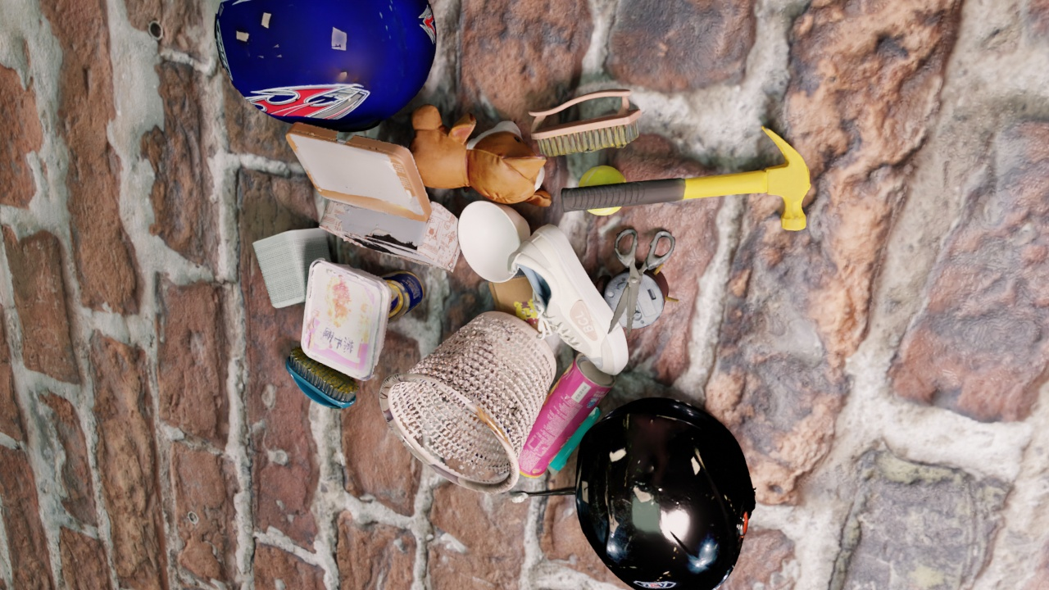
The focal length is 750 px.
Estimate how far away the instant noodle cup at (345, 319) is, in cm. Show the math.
Opposite edges: (354, 267), (333, 369)
Actual size across the view ≈ 16.0 cm
Size in the image = sqrt((354 - 333)^2 + (369 - 267)^2) = 104 px
Depth = focal length * actual size / size in the image = 750 * 16.0 / 104 = 115.4 cm
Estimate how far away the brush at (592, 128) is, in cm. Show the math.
Opposite edges: (531, 129), (641, 114)
Actual size across the view ≈ 14.4 cm
Size in the image = sqrt((641 - 531)^2 + (129 - 114)^2) = 111 px
Depth = focal length * actual size / size in the image = 750 * 14.4 / 111 = 97.3 cm
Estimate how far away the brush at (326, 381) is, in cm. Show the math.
Opposite edges: (285, 361), (355, 402)
Actual size across the view ≈ 14.0 cm
Size in the image = sqrt((355 - 285)^2 + (402 - 361)^2) = 81 px
Depth = focal length * actual size / size in the image = 750 * 14.0 / 81 = 129.6 cm
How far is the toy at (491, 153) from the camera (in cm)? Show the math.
Opposite edges: (410, 144), (544, 172)
Actual size across the view ≈ 18.5 cm
Size in the image = sqrt((544 - 410)^2 + (172 - 144)^2) = 137 px
Depth = focal length * actual size / size in the image = 750 * 18.5 / 137 = 101.3 cm
